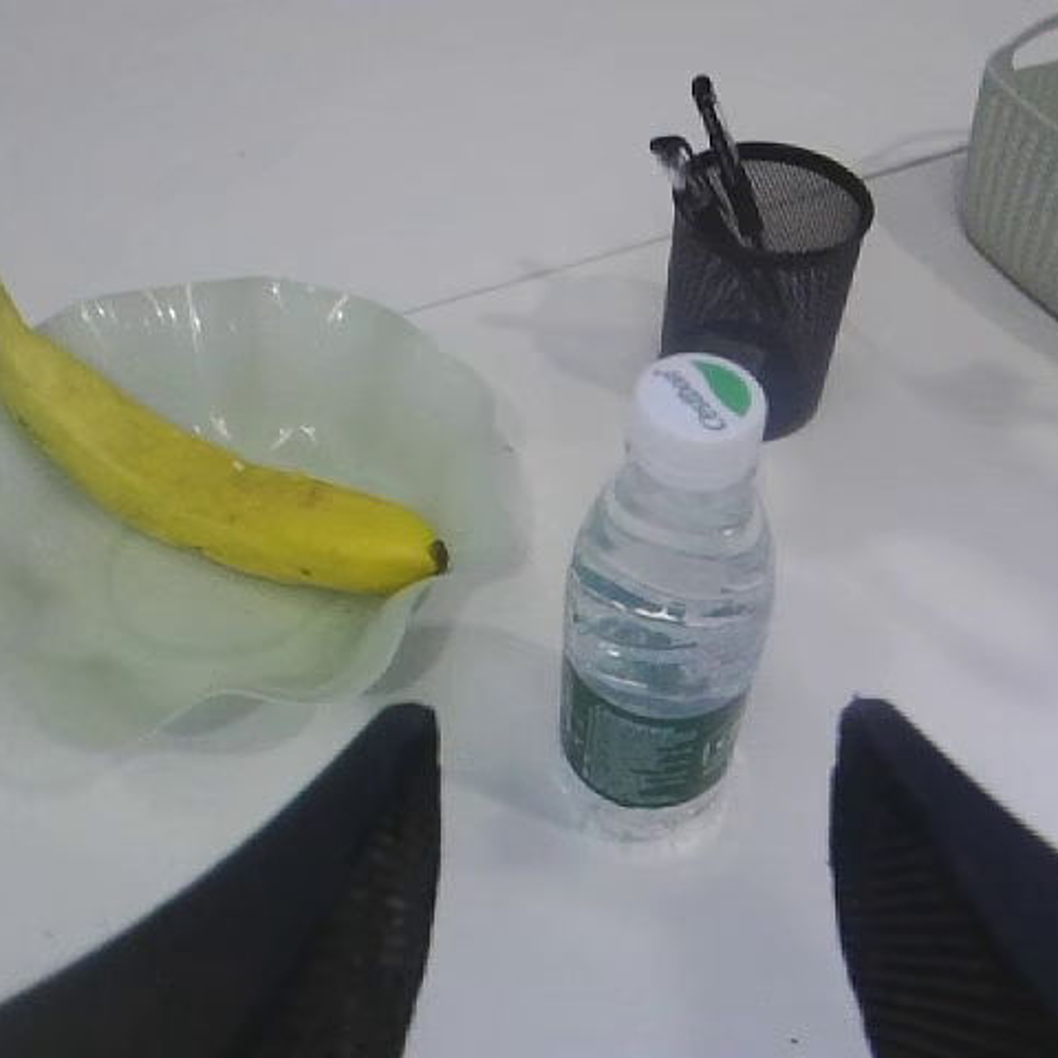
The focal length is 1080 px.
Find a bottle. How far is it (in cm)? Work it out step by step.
Pixel: (671, 556)
Opposite edges: (569, 566), (769, 610)
Size in the image = √((769 − 569)² + (610 − 566)²) = 205 px
Physical size ≈ 5.5 cm
Distance from the camera = focal length × physical size ÷ size in the image = 1080 × 5.5 ÷ 205 = 29.0 cm
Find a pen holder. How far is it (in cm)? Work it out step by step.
Pixel: (759, 303)
Opposite edges: (671, 259), (842, 309)
Size in the image = √((842 − 671)² + (309 − 259)²) = 178 px
Physical size ≈ 7.5 cm
Distance from the camera = focal length × physical size ÷ size in the image = 1080 × 7.5 ÷ 178 = 45.5 cm
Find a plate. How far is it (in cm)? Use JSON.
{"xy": [113, 629], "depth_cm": 40.4}
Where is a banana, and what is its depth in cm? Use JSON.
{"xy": [289, 527], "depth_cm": 39.3}
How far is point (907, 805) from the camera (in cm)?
9.3
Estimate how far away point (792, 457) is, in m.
0.492
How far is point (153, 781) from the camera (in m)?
0.368
